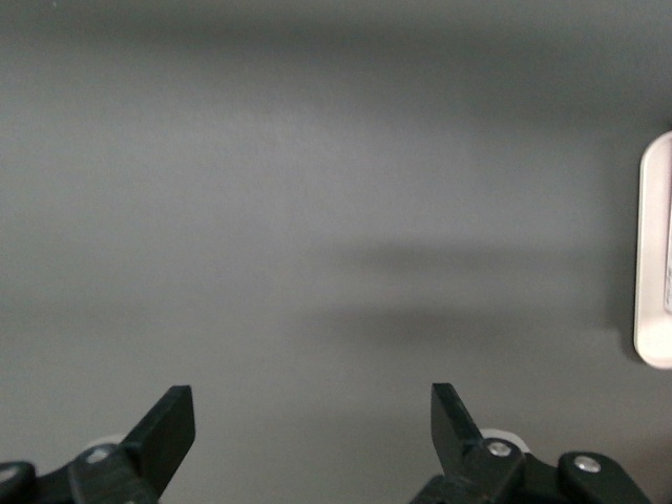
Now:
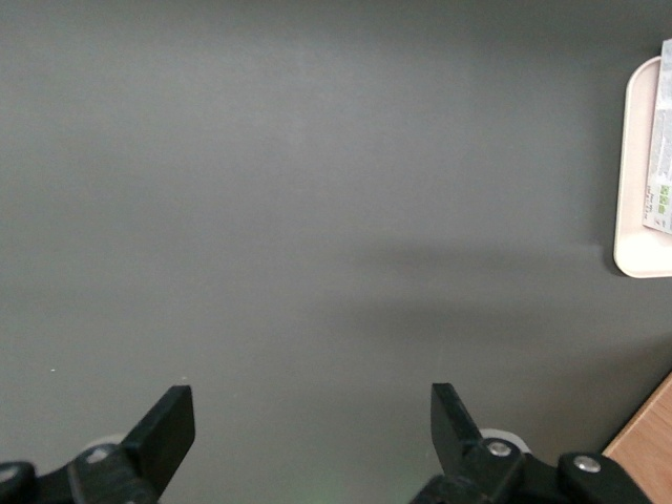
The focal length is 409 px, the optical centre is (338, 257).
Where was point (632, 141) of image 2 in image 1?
[649, 219]
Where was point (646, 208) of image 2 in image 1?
[667, 291]
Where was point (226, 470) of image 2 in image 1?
out of view
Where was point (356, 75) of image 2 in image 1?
[342, 148]
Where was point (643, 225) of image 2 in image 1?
[665, 310]
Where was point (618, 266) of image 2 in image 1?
[639, 353]
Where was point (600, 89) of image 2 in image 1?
[612, 164]
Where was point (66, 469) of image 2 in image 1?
on the gripper
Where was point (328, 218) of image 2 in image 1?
[312, 305]
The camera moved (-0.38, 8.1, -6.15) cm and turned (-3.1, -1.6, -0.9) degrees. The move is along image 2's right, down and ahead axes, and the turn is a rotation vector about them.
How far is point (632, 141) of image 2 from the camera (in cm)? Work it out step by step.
Match in image 1: (649, 219)
Lens distortion: small
Without the rotation = (649, 219) rotated by (3.1, 1.6, 0.9) degrees = (670, 201)
Parallax in y = 201 − 141 = 60 px
Pixels from centre = 201 − 257 = -56 px
Depth = (focal length × move down − pixels from centre × move ahead) ÷ parallax = (409 × 8.1 − (-56) × (-6.15)) ÷ 60 = (3312.9 − 344.4) ÷ 60 = 2968.5 ÷ 60 = 49.5 cm
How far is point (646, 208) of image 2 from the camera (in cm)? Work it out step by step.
Match in image 1: (667, 291)
Lens distortion: small
Without the rotation = (667, 291) rotated by (3.1, 1.6, 0.9) degrees = (685, 275)
Parallax in y = 275 − 208 = 67 px
Pixels from centre = 275 − 257 = 18 px
Depth = (focal length × move down − pixels from centre × move ahead) ÷ parallax = (409 × 8.1 − 18 × (-6.15)) ÷ 67 = (3312.9 − (-110.7)) ÷ 67 = 3423.6 ÷ 67 = 51.1 cm
